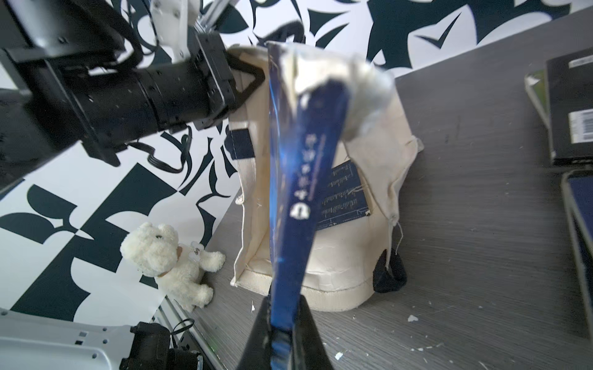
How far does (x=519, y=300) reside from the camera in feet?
0.665

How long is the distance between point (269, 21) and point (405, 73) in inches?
16.61

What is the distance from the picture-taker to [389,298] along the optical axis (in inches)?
10.79

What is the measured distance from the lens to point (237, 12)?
657mm

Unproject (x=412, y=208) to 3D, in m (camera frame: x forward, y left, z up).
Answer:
(0.320, -0.196, -0.031)

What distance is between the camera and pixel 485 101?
33.9cm

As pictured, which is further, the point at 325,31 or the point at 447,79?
the point at 325,31

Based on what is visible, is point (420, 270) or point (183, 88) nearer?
point (183, 88)

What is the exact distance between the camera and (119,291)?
1.951 ft

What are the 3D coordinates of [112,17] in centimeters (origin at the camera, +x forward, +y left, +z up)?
(17.4, 14.5, 13.3)

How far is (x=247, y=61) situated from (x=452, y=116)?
360mm

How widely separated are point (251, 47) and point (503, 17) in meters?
0.518

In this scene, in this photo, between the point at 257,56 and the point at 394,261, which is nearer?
the point at 257,56

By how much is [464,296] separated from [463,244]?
0.186 feet

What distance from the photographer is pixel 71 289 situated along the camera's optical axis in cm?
53.5

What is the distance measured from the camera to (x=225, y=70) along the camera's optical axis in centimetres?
21.1

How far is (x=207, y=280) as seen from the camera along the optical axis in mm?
573
